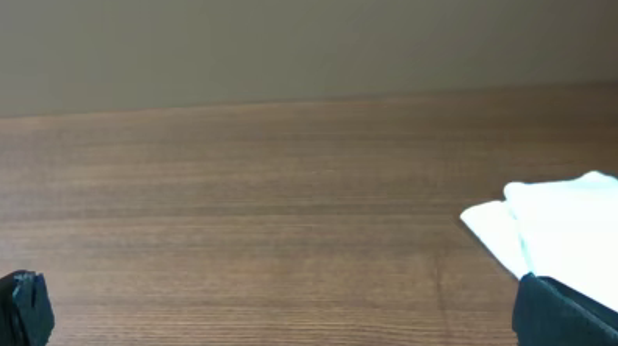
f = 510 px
Estimate the straight-line distance from the gripper tips to the cloth located at 604,233.
Around 0.359 meters
